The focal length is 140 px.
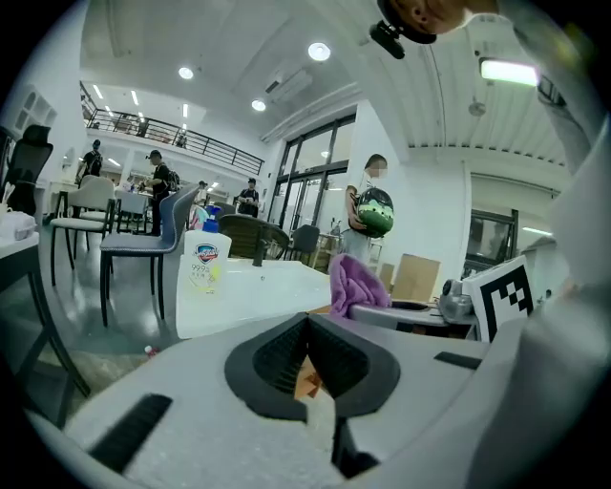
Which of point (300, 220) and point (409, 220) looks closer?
point (409, 220)

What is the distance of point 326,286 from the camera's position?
55.7 centimetres

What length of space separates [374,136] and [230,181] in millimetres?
5286

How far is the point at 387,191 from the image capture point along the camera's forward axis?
97.19 inches

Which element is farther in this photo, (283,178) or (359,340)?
(283,178)

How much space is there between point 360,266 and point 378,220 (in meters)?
0.94

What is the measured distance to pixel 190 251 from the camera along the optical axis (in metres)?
0.23

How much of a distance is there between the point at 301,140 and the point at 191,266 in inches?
237.65

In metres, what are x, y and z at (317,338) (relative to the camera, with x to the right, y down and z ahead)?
(0.009, 0.067, 0.089)

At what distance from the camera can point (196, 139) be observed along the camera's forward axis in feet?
12.77

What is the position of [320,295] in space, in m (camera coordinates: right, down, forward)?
(0.052, 0.175, 0.453)

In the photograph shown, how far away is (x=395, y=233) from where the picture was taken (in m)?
2.31

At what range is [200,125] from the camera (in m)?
3.75

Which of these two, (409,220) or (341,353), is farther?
(409,220)

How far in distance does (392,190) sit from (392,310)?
294.6 centimetres

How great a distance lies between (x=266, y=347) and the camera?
6.5 cm

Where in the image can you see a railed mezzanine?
(174,141)

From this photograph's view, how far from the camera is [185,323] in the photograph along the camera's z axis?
179 millimetres
